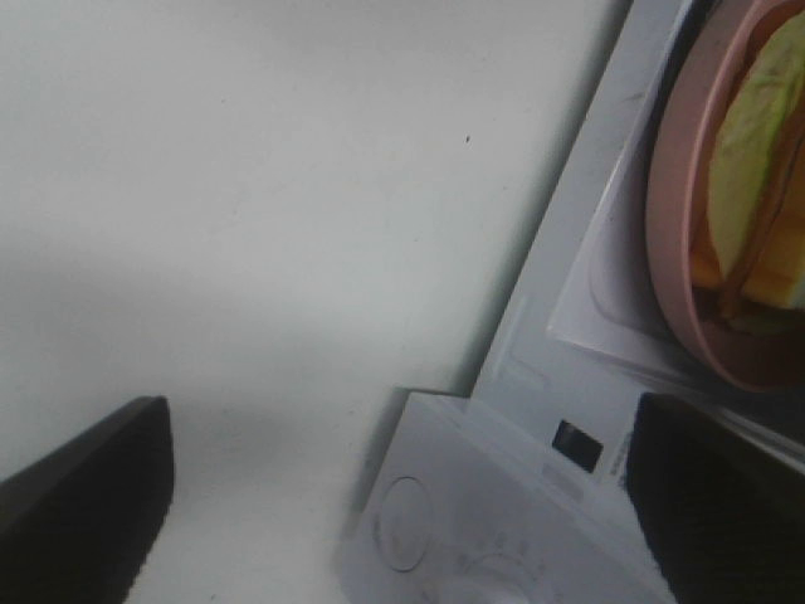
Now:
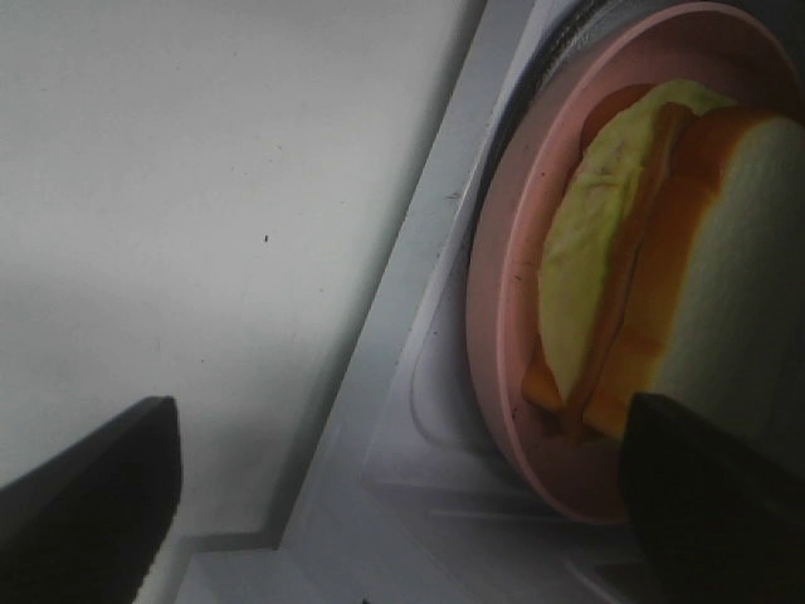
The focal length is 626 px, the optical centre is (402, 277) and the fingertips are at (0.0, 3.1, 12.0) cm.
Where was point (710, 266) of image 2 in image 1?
out of view
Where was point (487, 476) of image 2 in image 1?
[650, 354]
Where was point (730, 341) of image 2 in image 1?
out of view
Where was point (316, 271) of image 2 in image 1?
[502, 171]
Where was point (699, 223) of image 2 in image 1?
out of view
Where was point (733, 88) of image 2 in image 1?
out of view
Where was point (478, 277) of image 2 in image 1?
[665, 159]
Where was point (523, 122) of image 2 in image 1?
[709, 24]
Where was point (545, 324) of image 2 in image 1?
[713, 209]
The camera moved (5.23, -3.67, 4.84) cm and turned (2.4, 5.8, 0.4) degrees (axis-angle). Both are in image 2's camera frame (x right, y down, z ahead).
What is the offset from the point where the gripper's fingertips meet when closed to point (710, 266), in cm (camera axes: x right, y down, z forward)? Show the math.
Match in image 1: out of view, so can't triangulate
Depth ≈ 24.1 cm
Right of the camera ≈ 11.7 cm
Down from the camera ≈ -0.4 cm
From the fingertips = (right, down, depth) - fingertips = (11.7, -0.4, 24.1) - (0.0, 3.1, 12.0) = (11.7, -3.5, 12.1) cm
Would the fingertips close on that exact spot? no
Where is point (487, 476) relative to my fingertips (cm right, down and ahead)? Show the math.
Match in image 1: (650, 354)
Lens distortion: small
Without the rotation = (650, 354) rotated by (-2.4, -5.8, -0.4) degrees = (581, 376)
Parallax in y = 376 - 476 = -100 px
Pixels from centre = 376 - 277 = 99 px
Depth = (focal length × move down - pixels from centre × move ahead) / parallax = (626 × (-3.67) - 99 × 4.84) / (-100) = (-2297.42 - 479.16) / (-100) = -2776.58 / (-100) = 27.8 cm
Right of the camera = (x - centre x) × depth / focal length = (487 - 402) × 27.8 / 626 = 3.8 cm
Down from the camera = (y - centre y) × depth / focal length = (476 - 277) × 27.8 / 626 = 8.8 cm
From the fingertips = (right, down, depth) - fingertips = (3.8, 8.8, 27.8) - (0.0, 3.1, 12.0) = (3.8, 5.7, 15.8) cm
Would the fingertips close on that exact spot? no
